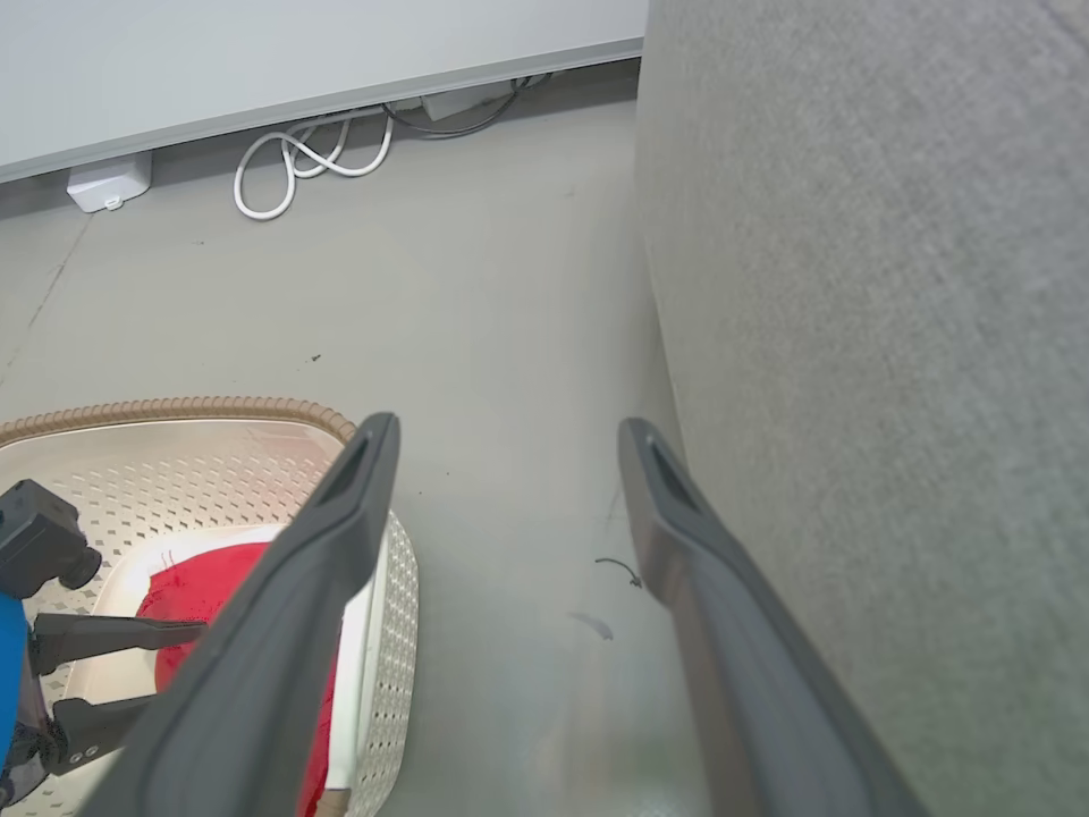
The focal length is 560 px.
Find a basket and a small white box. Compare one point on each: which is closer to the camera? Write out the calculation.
Basket: pixel (154, 411), depth: about 30.6 cm
Small white box: pixel (110, 183), depth: about 67.6 cm
Compare the depths: 30.6 < 67.6
Answer: basket
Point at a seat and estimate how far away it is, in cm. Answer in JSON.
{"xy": [926, 342], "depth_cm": 10.6}
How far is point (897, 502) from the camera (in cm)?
11.0
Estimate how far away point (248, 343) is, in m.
0.539
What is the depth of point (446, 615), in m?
0.383
